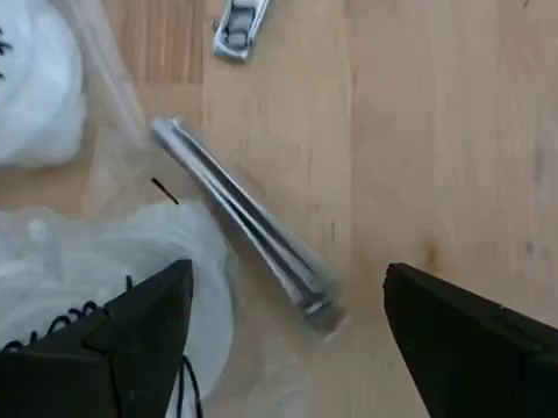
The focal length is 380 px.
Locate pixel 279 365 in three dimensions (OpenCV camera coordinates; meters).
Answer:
(0.000, 0.051, 0.121)

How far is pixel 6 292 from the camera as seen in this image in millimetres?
98

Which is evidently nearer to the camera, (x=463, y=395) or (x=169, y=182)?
(x=463, y=395)

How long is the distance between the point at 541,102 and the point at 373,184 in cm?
6.0

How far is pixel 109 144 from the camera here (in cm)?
11.7

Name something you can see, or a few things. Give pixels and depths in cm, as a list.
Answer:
- nail clipper [241,22]: 11.9 cm

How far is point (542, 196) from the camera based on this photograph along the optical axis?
0.416ft

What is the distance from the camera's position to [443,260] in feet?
0.409

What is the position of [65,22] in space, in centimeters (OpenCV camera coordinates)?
(-6.4, -5.6, 10.6)

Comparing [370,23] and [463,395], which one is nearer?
[463,395]

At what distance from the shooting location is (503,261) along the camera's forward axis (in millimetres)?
126

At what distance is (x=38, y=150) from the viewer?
0.106 meters

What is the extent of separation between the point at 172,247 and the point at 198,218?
1.2cm

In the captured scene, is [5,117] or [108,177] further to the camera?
[108,177]

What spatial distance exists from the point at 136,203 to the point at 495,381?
102mm

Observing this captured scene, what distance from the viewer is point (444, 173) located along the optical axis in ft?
0.409

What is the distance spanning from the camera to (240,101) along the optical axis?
120 millimetres

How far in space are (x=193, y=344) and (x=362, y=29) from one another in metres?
0.113
